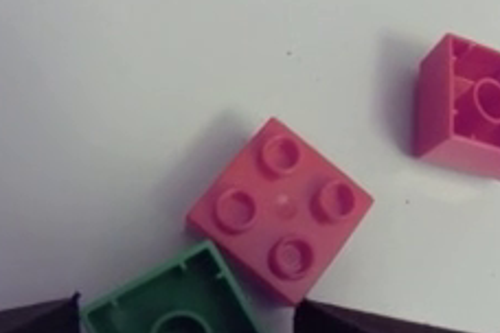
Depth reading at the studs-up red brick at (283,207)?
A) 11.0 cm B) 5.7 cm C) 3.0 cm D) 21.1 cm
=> A
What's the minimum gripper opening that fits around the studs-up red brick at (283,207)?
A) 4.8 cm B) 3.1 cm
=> B
